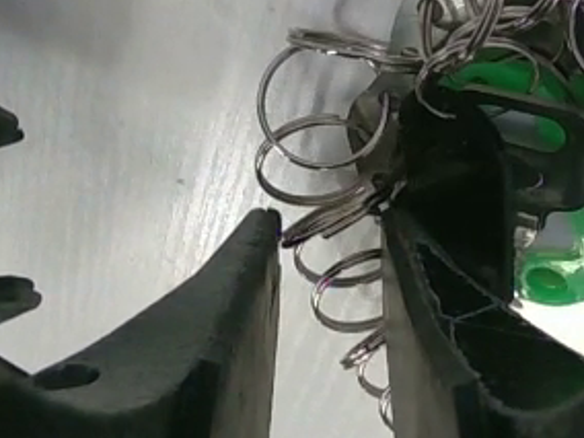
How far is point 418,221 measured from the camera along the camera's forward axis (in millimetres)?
134

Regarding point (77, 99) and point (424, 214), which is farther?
point (77, 99)

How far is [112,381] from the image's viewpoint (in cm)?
7.4

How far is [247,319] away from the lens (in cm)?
9.8

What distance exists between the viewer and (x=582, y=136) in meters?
0.113

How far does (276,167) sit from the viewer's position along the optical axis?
161mm

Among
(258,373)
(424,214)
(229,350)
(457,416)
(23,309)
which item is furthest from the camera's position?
(23,309)

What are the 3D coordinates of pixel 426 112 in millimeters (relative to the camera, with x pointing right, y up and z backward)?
(21, 17, -125)

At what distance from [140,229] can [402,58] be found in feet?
0.278

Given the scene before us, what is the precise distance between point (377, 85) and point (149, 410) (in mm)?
92

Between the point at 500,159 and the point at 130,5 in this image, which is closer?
the point at 500,159

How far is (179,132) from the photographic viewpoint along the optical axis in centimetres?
16.6

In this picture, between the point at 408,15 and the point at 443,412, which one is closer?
the point at 443,412

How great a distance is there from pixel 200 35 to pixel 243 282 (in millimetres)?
61

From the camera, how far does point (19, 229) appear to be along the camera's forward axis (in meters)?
0.210

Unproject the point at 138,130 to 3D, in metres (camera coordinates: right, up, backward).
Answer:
(-0.032, 0.019, -0.170)

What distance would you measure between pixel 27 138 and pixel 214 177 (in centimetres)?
4.9

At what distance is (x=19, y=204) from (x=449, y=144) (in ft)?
0.398

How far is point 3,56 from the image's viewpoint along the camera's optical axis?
0.568 feet

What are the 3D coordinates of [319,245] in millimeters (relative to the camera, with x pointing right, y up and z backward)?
(6, -5, -168)

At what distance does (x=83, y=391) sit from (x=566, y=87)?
0.252 feet

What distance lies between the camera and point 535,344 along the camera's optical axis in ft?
0.280

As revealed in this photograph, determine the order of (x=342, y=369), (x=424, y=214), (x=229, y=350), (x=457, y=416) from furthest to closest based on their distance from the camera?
(x=342, y=369) → (x=424, y=214) → (x=229, y=350) → (x=457, y=416)
